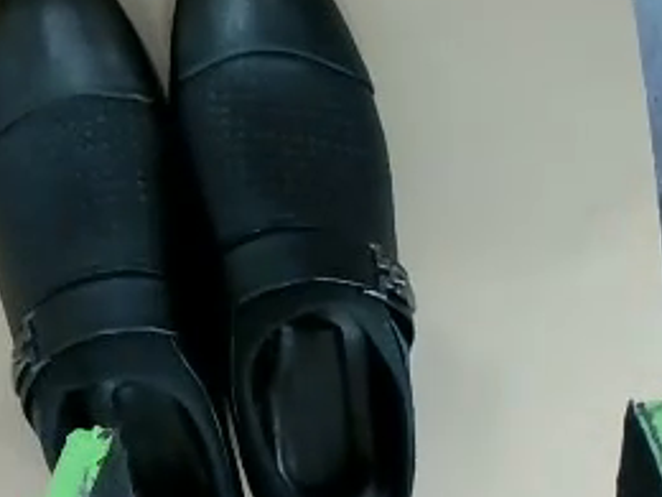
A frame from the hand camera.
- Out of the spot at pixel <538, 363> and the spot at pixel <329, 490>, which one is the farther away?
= spot at pixel <538, 363>
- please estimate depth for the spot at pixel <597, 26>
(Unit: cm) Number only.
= 42.4
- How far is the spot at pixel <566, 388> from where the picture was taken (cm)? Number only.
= 45.6
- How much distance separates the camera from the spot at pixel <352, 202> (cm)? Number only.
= 35.8
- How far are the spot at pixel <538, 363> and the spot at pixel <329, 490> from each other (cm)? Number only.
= 14.8
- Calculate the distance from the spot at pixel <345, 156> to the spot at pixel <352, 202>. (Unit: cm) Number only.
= 1.9
